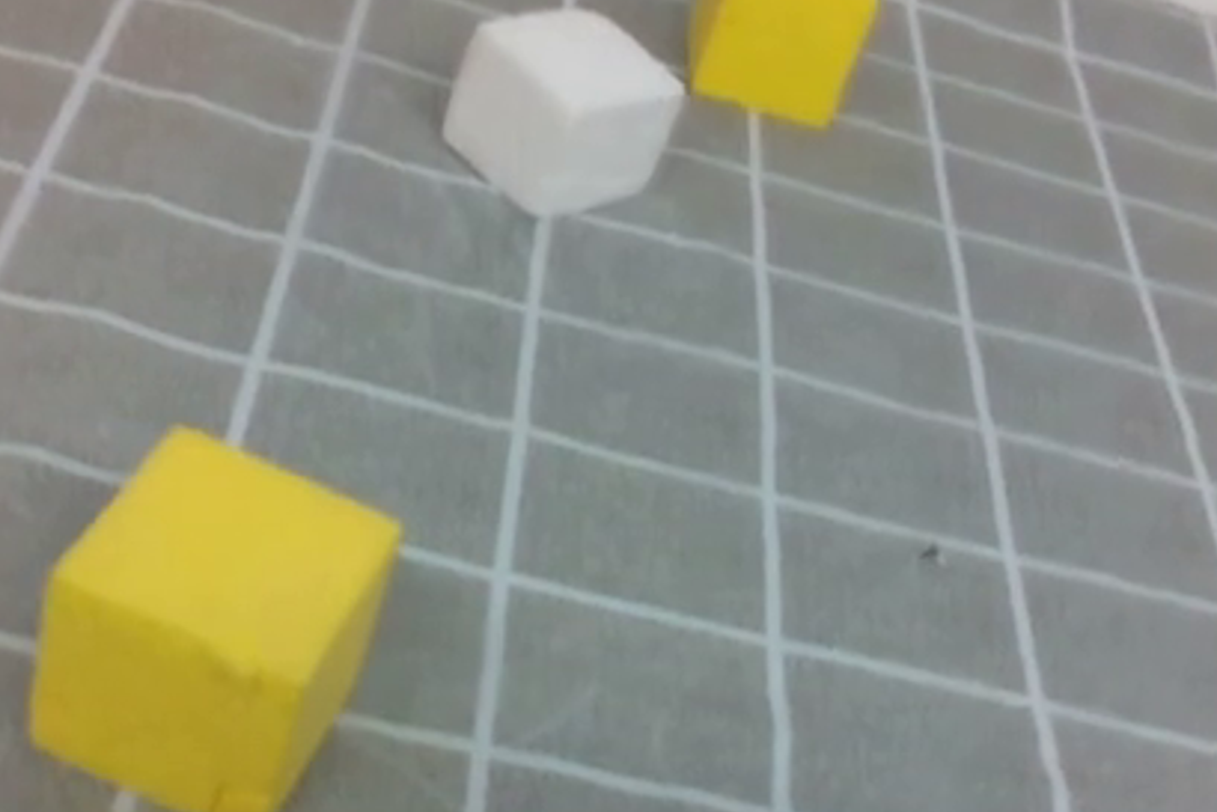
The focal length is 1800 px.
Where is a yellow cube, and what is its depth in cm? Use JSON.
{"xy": [209, 632], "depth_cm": 21.9}
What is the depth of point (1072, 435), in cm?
36.7
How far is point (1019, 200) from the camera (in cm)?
43.1
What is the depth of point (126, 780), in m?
0.240
